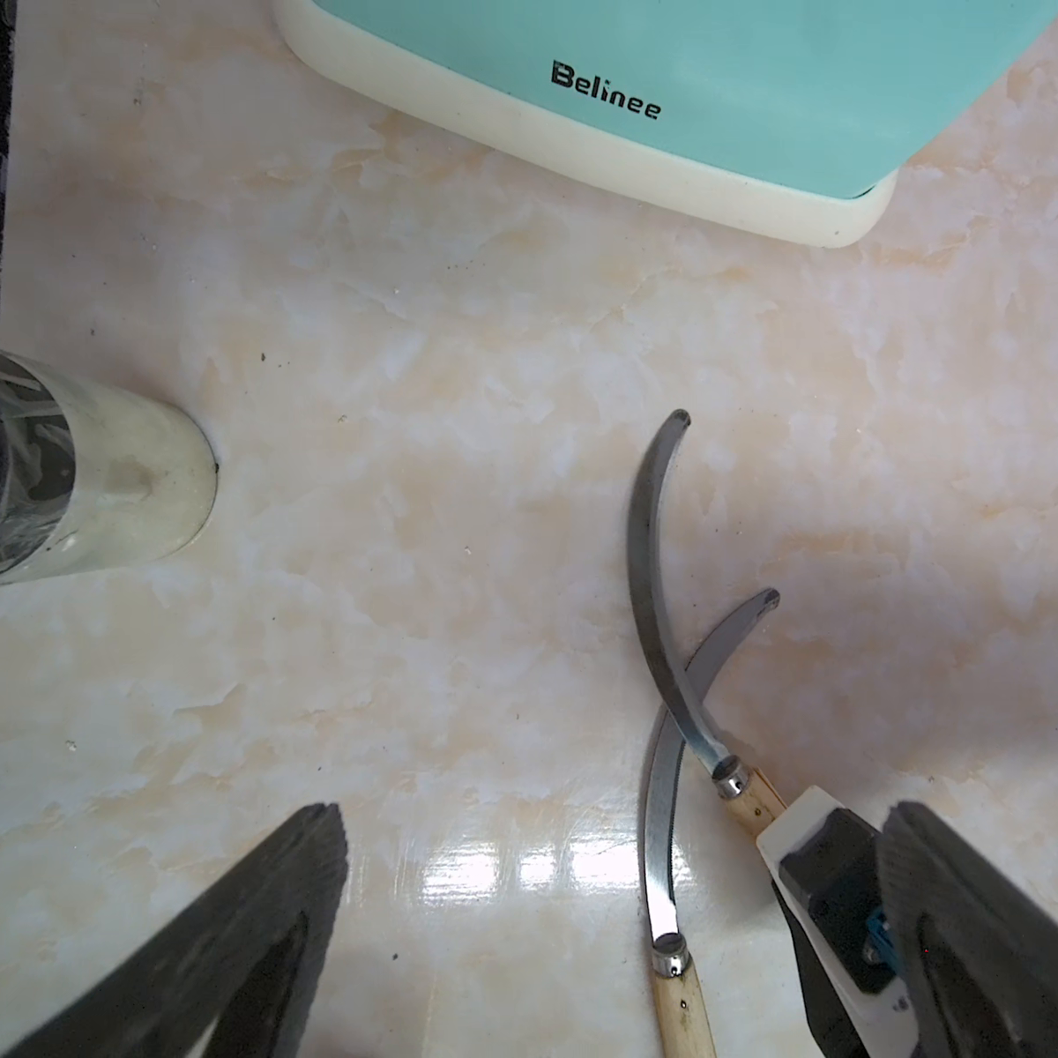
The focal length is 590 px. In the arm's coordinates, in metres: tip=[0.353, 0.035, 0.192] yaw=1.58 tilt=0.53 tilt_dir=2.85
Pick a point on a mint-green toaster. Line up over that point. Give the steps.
Mint-green toaster: pixel (754, 115)
Spot straight below the gripper: (540, 640)
Offset right in the image ≈ 0.077 m
Offset up in the image ≈ 0.190 m
Image right, in the arm's axes = (cos(yaw), sin(yaw)) = (cos(1.58), sin(1.58)) = (-0.009, 1.000)
Image up, in the arm's axes = (-sin(yaw), cos(yaw)) = (-1.000, -0.009)
Move = offset right × image right + offset up × image up = 0.077 × (-0.009, 1.000) + 0.190 × (-1.000, -0.009) = (-0.191, 0.075) m
Target = tip + move = (0.353, 0.035) + (-0.191, 0.075) = (0.162, 0.110) m
Length of the move = √((-0.191)² + 0.075²) = 0.205 m
Lined up to begin with (within 0.02 m)? 0.205 ≥ 0.02, so no
